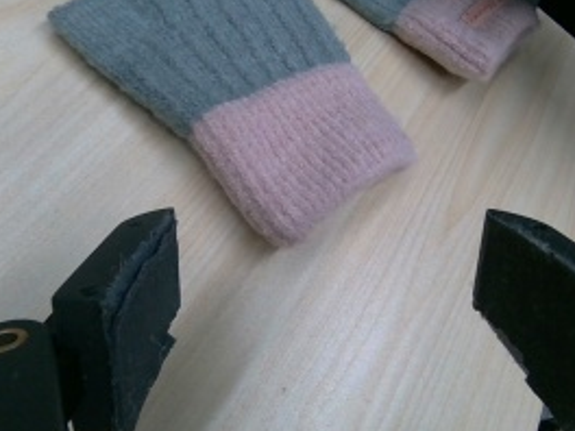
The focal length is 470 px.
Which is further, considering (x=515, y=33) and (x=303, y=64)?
(x=515, y=33)

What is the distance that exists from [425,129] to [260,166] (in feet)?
0.329

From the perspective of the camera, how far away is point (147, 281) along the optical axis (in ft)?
0.272

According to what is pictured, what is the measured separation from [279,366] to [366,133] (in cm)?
8.7

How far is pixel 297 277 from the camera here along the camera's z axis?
166 millimetres

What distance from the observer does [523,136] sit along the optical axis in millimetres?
244

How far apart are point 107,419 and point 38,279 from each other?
0.256ft

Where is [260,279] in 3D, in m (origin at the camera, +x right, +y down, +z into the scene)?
(-0.009, 0.022, 0.160)

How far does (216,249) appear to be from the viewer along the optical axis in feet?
0.520

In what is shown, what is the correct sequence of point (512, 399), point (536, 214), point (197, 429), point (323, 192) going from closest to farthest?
point (197, 429)
point (323, 192)
point (512, 399)
point (536, 214)

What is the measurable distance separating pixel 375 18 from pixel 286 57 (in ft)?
0.222

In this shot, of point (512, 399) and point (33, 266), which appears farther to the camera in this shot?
point (512, 399)

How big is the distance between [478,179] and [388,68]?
0.220 ft

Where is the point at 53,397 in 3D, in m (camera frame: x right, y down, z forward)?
(-0.028, 0.021, 0.055)

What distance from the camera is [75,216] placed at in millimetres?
145

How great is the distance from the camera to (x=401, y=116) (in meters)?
0.216

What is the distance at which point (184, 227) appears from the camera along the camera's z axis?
0.157 m

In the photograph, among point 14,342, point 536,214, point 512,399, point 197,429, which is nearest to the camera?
point 14,342

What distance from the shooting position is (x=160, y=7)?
0.175 meters

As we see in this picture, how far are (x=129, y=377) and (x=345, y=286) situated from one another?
10.7cm

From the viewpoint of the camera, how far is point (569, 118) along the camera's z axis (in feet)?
0.875

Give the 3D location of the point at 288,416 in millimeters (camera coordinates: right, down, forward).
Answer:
(0, 62, 146)

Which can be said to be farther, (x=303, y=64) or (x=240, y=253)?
(x=303, y=64)
